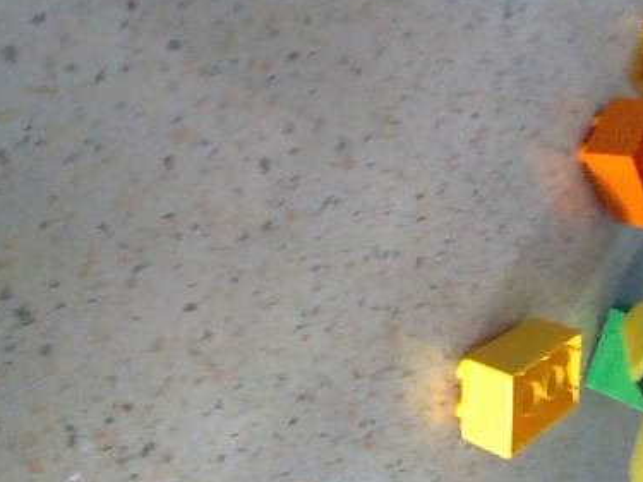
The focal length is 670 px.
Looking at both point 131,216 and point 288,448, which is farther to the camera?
point 288,448

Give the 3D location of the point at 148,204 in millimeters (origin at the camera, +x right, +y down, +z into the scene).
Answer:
(-39, -8, 148)

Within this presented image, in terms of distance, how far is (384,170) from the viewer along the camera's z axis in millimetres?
200

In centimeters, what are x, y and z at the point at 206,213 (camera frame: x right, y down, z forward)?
(-2.8, -0.7, 16.0)

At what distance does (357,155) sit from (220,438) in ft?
0.281

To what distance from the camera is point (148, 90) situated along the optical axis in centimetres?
14.3

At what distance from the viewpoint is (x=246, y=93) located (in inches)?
6.34

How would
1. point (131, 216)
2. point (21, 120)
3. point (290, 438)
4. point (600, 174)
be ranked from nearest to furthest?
point (21, 120) → point (131, 216) → point (290, 438) → point (600, 174)

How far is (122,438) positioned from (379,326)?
0.286ft

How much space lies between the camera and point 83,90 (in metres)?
0.133

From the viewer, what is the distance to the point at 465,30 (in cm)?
21.5

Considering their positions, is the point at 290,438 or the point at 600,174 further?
the point at 600,174

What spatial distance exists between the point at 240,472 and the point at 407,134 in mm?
108

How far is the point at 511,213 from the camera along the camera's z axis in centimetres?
25.2

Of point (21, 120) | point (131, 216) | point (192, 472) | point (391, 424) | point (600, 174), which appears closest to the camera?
point (21, 120)

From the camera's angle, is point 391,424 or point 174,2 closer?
point 174,2

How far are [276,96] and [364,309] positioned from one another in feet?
0.238

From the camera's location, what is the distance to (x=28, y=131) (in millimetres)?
127

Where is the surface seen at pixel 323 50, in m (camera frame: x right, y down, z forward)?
(0.000, -0.051, 0.175)

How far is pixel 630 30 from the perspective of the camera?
0.961 ft

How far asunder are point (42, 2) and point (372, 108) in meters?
0.097

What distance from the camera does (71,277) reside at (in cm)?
13.9

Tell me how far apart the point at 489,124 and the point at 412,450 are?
0.116 meters
